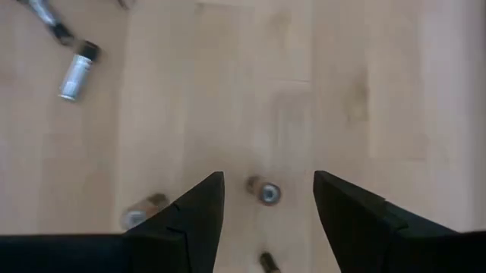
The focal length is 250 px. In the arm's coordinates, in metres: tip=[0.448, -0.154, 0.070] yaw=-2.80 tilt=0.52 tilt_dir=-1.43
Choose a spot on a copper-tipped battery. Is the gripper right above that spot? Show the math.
Copper-tipped battery: at (260, 188)
Where the gripper would land: (247, 177)
Gap right in the picture ≈ 0.010 m
Gap up in the picture ≈ -0.008 m
Picture right, in the arm's axes = (cos(yaw), sin(yaw)) = (cos(-2.80), sin(-2.80)) = (-0.942, -0.335)
Picture up, in the arm's axes = (-sin(yaw), cos(yaw)) = (0.335, -0.942)
Move = gap right · picture right + gap up · picture up = 0.010 · (-0.942, -0.335) + (-0.008) · (0.335, -0.942) = (-0.012, 0.004) m
New position = tip + move = (0.448, -0.154) + (-0.012, 0.004) = (0.436, -0.150) m
Distance to move = √((-0.012)² + 0.004²) = 0.013 m
Lined up (within 0.02 m)? 0.013 < 0.02, so yes
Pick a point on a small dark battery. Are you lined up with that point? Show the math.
Small dark battery: at (267, 262)
Where the gripper would land: (247, 177)
Gap right in the picture ≈ 0.015 m
Gap up in the picture ≈ -0.060 m
Picture right, in the arm's axes = (cos(yaw), sin(yaw)) = (cos(-2.80), sin(-2.80)) = (-0.942, -0.335)
Picture up, in the arm's axes = (-sin(yaw), cos(yaw)) = (0.335, -0.942)
Move = gap right · picture right + gap up · picture up = 0.015 · (-0.942, -0.335) + (-0.060) · (0.335, -0.942) = (-0.034, 0.051) m
New position = tip + move = (0.448, -0.154) + (-0.034, 0.051) = (0.414, -0.103) m
Distance to move = √((-0.034)² + 0.051²) = 0.061 m
Lined up (within 0.02 m)? 0.061 ≥ 0.02, so no
